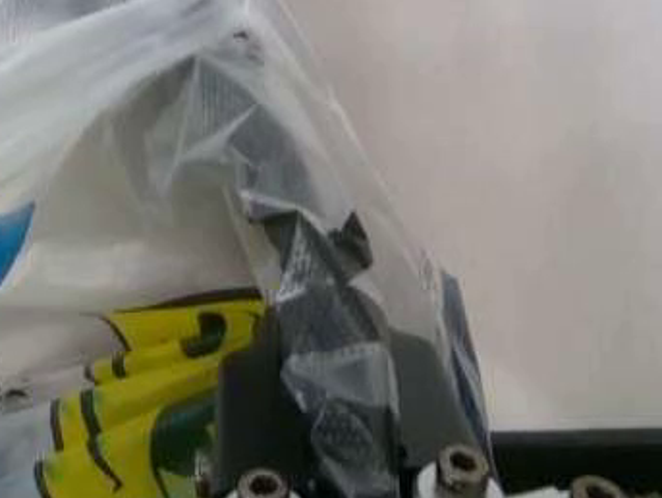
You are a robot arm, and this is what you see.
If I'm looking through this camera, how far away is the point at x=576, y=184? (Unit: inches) Approximately 16.2 inches.
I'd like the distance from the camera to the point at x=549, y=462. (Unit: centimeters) Approximately 49.9 centimeters.
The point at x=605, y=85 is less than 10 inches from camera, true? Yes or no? No.
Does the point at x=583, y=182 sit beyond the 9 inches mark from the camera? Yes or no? Yes.
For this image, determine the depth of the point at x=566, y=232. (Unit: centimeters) Roughly 42.7 centimeters from the viewpoint.
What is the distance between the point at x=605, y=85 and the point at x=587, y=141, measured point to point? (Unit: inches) Close to 1.0 inches.
